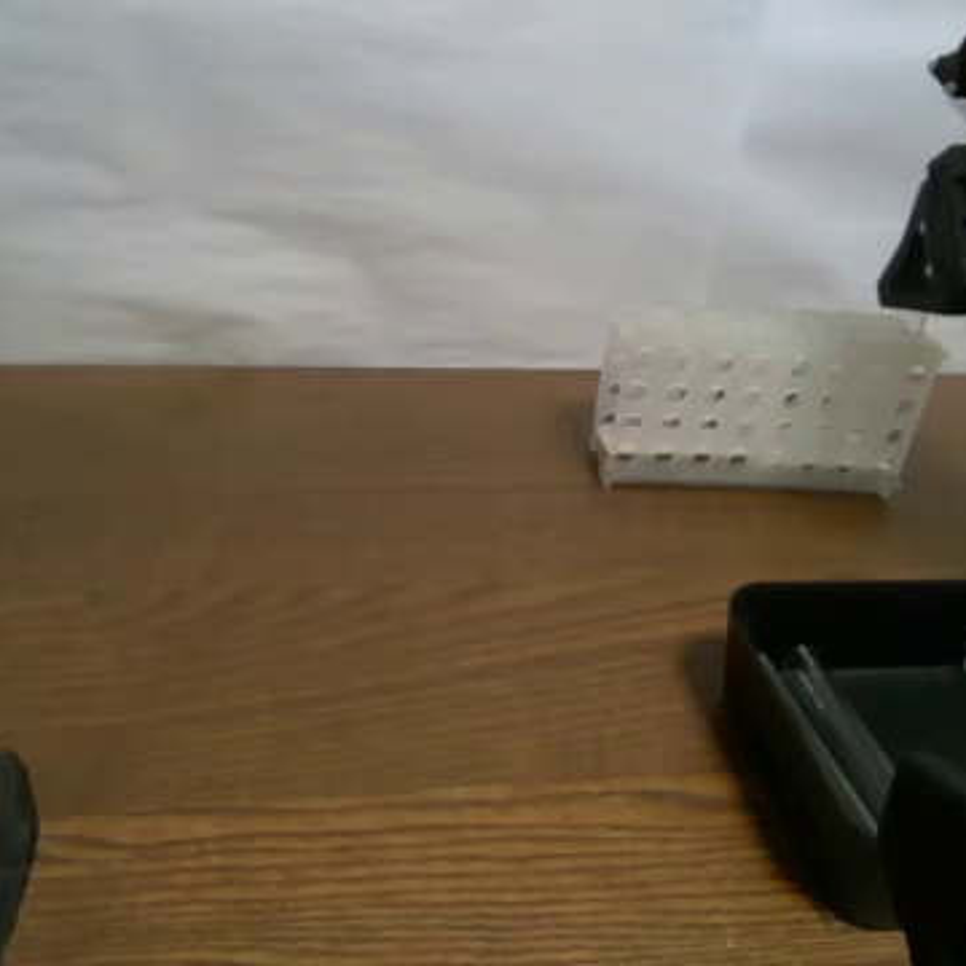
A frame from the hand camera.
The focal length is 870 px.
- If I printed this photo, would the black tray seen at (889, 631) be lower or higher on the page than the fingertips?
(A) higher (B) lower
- (A) higher
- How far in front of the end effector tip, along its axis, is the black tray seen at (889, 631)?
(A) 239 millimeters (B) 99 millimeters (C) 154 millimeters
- (A) 239 millimeters
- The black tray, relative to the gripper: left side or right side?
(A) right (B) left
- (A) right
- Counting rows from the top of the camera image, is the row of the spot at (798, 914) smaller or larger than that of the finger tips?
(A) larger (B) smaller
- (A) larger
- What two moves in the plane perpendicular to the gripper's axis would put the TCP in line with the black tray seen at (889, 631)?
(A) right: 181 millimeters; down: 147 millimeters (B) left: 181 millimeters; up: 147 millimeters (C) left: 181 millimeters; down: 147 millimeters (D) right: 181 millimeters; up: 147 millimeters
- (A) right: 181 millimeters; down: 147 millimeters
